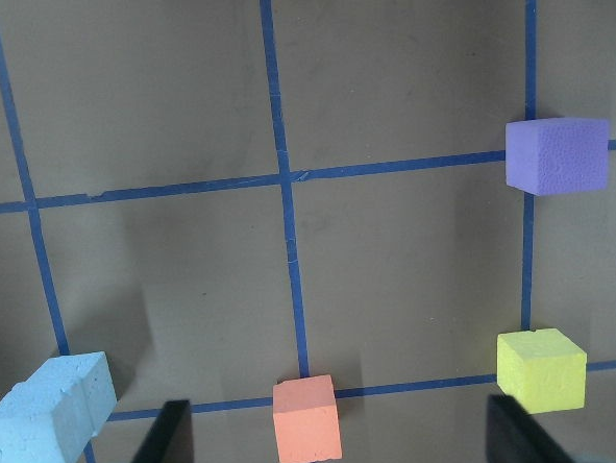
From this vantage point, how far off is pixel [35, 201]? Roughly is fine. Answer in a sentence.
The range from the camera to pixel [35, 201] is 46cm.
How far would I have to move to get from pixel [404, 291] to pixel [279, 184] in a straight line? Roughly is fine. Answer in a sentence.
The actual distance between pixel [404, 291] and pixel [279, 184] is close to 17cm.
I want to know how far pixel [404, 291] is from the camera. Roughly is fine. Answer in a sentence.
Relative to the camera, pixel [404, 291] sits at a depth of 50cm.
Check whether the distance from the camera to pixel [279, 184] is below 30cm. Write 1 for yes and 0 for no.
0
Depth reading at pixel [545, 276]? Roughly is fine. Answer in a sentence.
The depth at pixel [545, 276] is 50cm.
